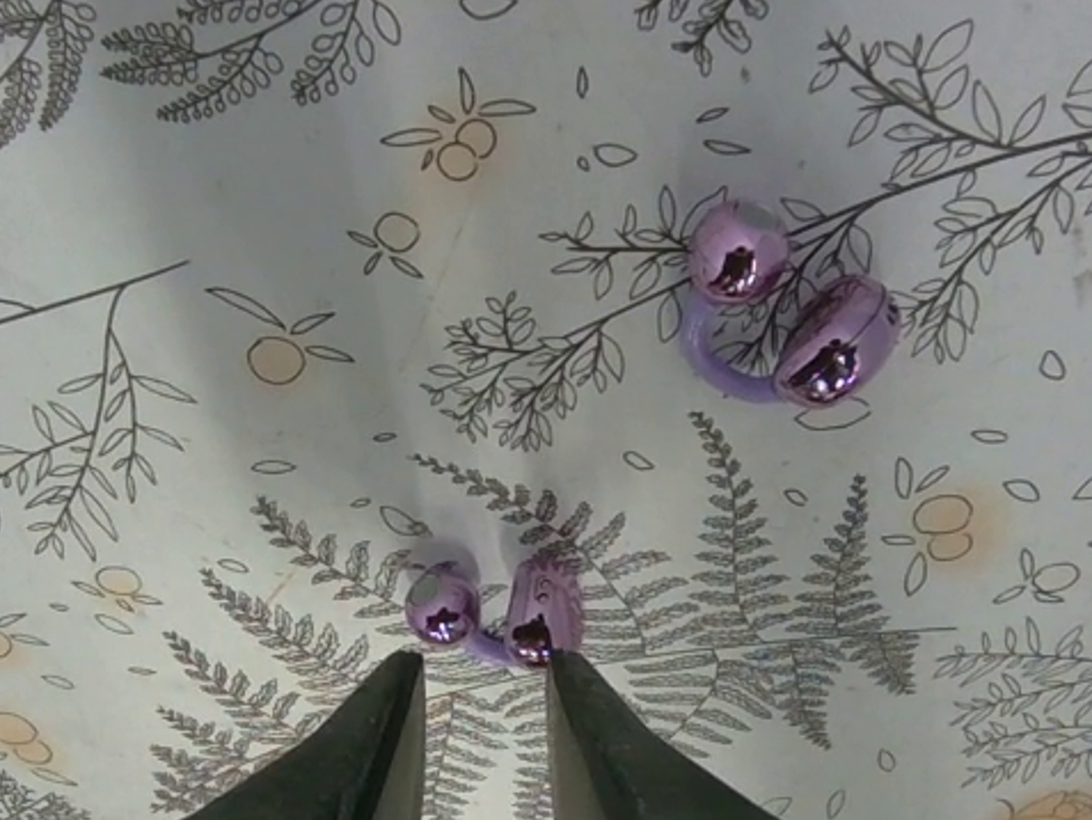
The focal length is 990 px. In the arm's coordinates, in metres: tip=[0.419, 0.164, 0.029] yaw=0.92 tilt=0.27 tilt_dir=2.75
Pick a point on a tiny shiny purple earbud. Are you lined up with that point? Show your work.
Tiny shiny purple earbud: at (436, 608)
Spot straight below the gripper: (495, 580)
Error right in the picture ≈ -0.010 m
Error up in the picture ≈ -0.002 m
Picture right, in the arm's axes = (cos(yaw), sin(yaw)) = (cos(0.92), sin(0.92)) = (0.606, 0.796)
Picture up, in the arm's axes = (-sin(yaw), cos(yaw)) = (-0.796, 0.606)
Move = error right · picture right + error up · picture up = -0.010 · (0.606, 0.796) + (-0.002) · (-0.796, 0.606) = (-0.004, -0.009) m
Target = tip + move = (0.419, 0.164) + (-0.004, -0.009) = (0.415, 0.155) m
Distance to move = √((-0.004)² + (-0.009)²) = 0.010 m
Lined up (within 0.02 m)? 0.010 < 0.02, so yes
